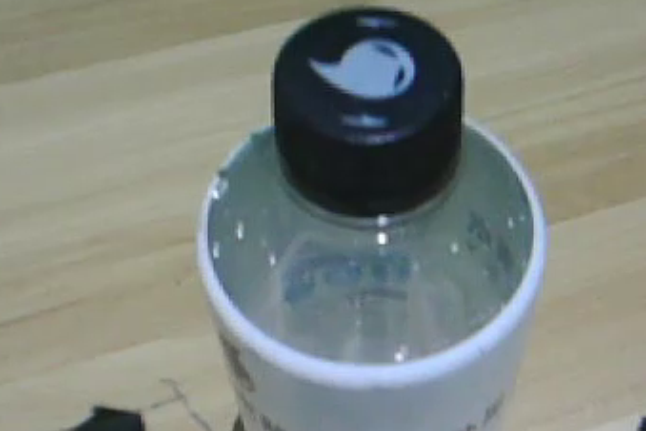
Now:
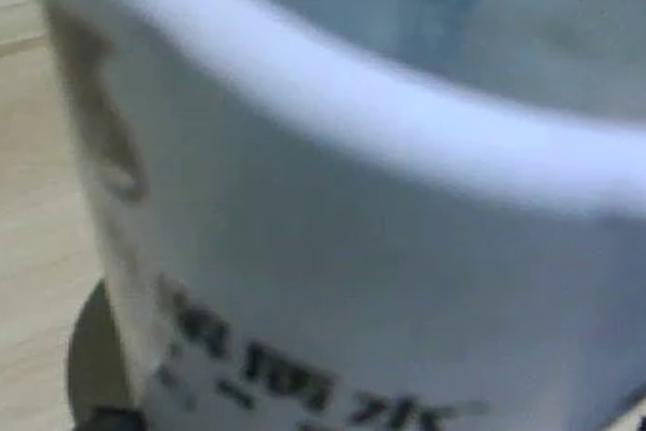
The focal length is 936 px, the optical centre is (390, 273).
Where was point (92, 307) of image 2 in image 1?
hidden
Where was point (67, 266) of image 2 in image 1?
hidden
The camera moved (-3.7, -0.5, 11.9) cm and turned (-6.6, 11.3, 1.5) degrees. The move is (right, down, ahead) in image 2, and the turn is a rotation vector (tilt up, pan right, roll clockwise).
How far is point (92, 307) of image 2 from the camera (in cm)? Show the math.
Same point in image 1: hidden, so can't triangulate
Depth by eye ≈ 19.5 cm
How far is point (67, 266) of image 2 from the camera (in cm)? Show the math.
Same point in image 1: hidden, so can't triangulate
Depth by eye ≈ 19.8 cm
